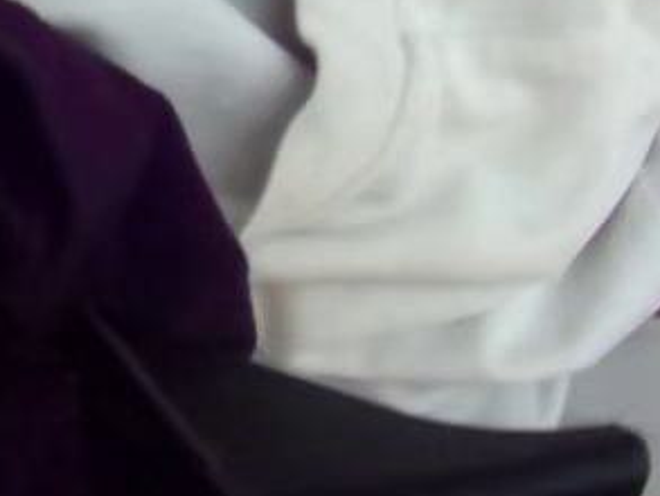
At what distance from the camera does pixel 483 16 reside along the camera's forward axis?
0.465 ft

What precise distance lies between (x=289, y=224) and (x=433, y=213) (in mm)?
29

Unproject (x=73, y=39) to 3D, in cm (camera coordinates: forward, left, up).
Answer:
(11.1, 3.9, 3.2)

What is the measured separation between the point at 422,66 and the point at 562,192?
0.041 meters

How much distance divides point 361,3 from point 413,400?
93 mm

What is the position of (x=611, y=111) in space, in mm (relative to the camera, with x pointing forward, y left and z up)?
(150, -59, 24)

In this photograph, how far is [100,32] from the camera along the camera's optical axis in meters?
0.113

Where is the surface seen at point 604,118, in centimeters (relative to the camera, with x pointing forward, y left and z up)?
(15.0, -5.7, 2.3)

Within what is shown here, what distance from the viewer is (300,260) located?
0.143 metres

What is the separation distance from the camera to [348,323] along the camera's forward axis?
157mm

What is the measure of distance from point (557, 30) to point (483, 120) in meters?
0.023

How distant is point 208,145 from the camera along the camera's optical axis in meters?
0.128

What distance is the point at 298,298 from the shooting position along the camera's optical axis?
0.152 m

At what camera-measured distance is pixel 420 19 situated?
0.137 meters

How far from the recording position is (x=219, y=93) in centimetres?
12.4

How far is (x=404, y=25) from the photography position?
135mm
